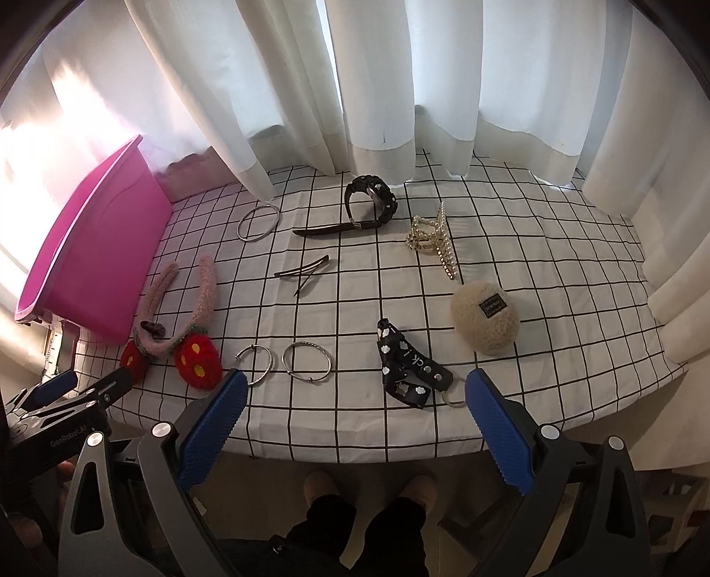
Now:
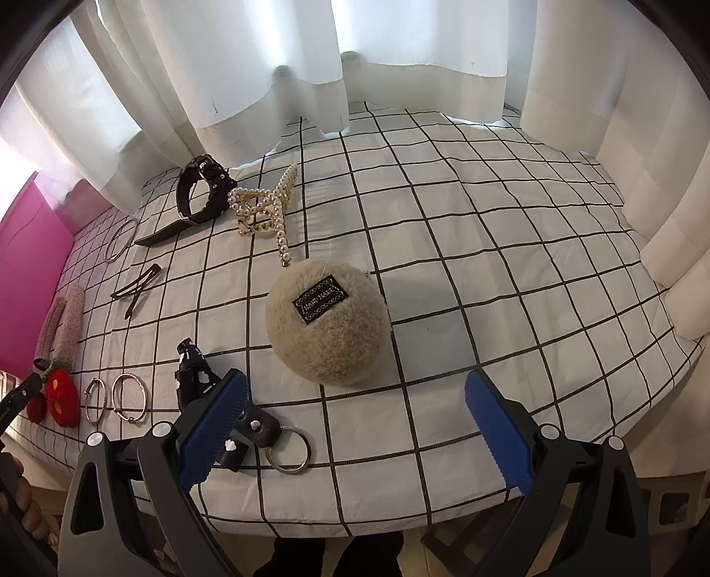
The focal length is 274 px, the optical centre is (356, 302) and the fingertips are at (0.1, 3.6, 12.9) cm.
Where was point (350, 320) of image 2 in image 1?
[508, 318]
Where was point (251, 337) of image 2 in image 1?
[430, 322]
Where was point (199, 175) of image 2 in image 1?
[367, 189]
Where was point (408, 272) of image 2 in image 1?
[518, 294]
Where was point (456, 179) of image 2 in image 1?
[542, 234]
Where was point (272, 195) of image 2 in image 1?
[441, 227]
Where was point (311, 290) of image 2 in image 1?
[488, 299]
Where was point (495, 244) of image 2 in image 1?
[562, 283]
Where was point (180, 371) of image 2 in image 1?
[390, 341]
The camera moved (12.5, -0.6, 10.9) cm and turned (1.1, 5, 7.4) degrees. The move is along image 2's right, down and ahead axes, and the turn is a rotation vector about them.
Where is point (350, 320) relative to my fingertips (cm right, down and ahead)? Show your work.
Match in image 1: (508, 318)
Lens distortion: too large to triangulate
Depth by eye ≈ 12.9 cm
Right of the camera = (x - centre x) × depth / focal length = (350 - 356) × 12.9 / 274 = -0.3 cm
Down from the camera = (y - centre y) × depth / focal length = (320 - 302) × 12.9 / 274 = 0.8 cm
Offset = (right, down, depth) - fingertips = (-0.3, 0.8, 12.9) - (0.1, 3.6, 12.9) = (-0.4, -2.8, 0.0) cm
If I closed now, would that point be between the fingertips? no
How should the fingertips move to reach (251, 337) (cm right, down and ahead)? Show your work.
Match in image 1: (430, 322)
Lens distortion: small
Without the rotation = (430, 322) rotated by (-1.1, -5, -7.4) degrees = (407, 319)
Shift in x = 407 - 251 = 156 px
Pixels from centre = 407 - 356 = 51 px
Depth = (focal length × move right - pixels from centre × move ahead) / shift = (274 × 12.5 - 51 × 10.9) / 156 = (3425 - 555.9) / 156 = 2869.1 / 156 = 18.4 cm
Right of the camera ≈ -7.4 cm
Down from the camera ≈ 2.5 cm
Offset = (right, down, depth) - fingertips = (-7.4, 2.5, 18.4) - (0.1, 3.6, 12.9) = (-7.5, -1.1, 5.5) cm
If I closed now, would that point be between the fingertips? no
